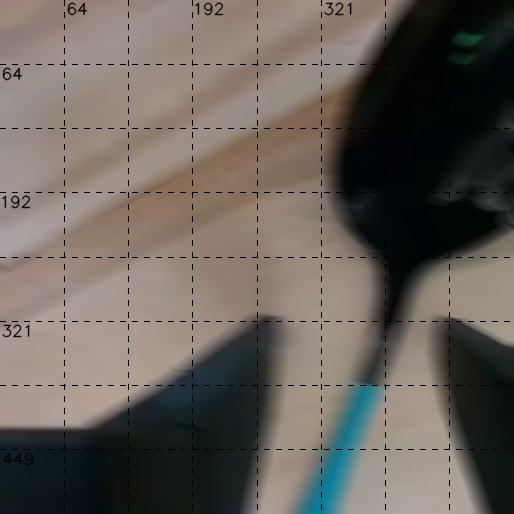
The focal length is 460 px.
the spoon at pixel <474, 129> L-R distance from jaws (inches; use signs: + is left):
-0.7
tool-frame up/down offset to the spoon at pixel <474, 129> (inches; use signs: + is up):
2.0
